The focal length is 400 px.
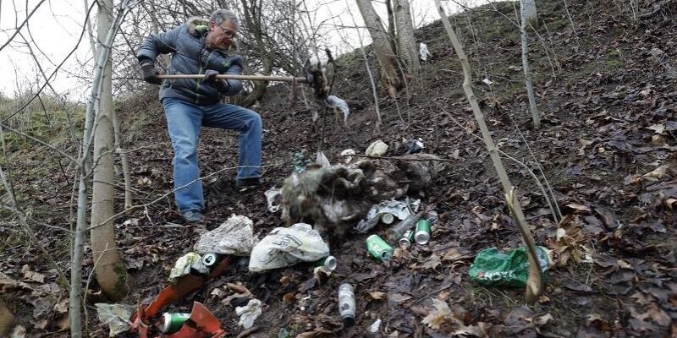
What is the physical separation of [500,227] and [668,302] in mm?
985

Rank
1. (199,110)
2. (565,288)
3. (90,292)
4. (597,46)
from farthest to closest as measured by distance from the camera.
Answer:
1. (597,46)
2. (199,110)
3. (90,292)
4. (565,288)

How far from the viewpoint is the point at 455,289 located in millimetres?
2260

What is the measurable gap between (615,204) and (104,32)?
3.62 meters

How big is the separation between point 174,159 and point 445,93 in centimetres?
399

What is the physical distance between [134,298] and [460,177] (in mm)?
2773

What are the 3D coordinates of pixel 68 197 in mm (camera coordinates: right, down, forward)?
(-3071, 322, 4598)

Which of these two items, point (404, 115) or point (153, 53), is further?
point (404, 115)

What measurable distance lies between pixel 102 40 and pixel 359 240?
7.69 ft

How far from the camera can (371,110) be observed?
629 cm

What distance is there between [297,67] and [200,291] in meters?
4.77

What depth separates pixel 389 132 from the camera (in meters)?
5.24

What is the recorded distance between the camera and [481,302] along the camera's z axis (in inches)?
83.4

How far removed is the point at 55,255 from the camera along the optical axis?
11.2ft

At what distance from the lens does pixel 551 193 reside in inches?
106

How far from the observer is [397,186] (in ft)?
11.2

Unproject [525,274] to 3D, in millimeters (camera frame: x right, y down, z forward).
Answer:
(982, 555, 2131)

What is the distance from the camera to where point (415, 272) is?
2486mm

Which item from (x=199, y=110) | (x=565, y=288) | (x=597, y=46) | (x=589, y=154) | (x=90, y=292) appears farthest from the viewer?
(x=597, y=46)

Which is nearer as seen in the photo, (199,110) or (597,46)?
(199,110)

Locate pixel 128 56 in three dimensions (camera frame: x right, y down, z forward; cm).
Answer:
(-365, -196, 703)

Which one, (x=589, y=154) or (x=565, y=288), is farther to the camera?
(x=589, y=154)

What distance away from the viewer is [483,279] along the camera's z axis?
7.18 feet
